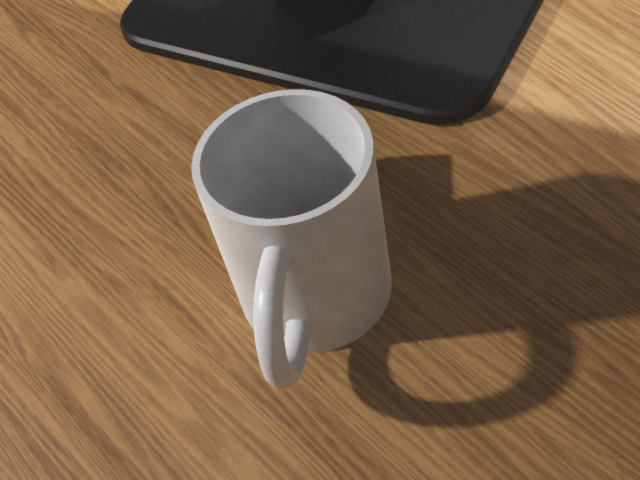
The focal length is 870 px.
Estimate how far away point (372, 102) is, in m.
0.428
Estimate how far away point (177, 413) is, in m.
0.348
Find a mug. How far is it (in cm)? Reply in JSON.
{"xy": [315, 248], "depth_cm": 30.3}
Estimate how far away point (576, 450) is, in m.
0.316
